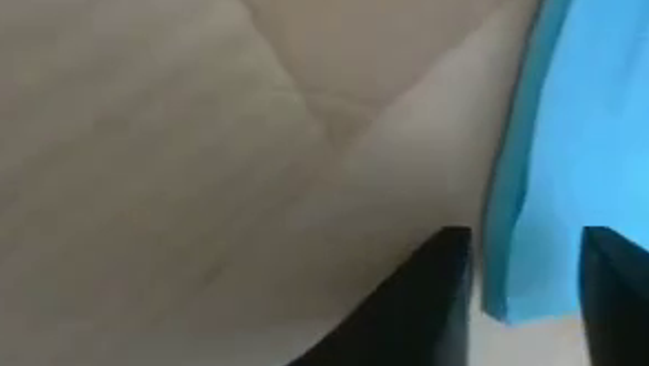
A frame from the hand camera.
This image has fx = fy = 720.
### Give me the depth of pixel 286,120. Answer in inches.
2.9 inches

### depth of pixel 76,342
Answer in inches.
2.7 inches

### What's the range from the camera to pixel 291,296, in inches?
3.3 inches

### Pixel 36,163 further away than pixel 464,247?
no

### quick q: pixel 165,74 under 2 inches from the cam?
no

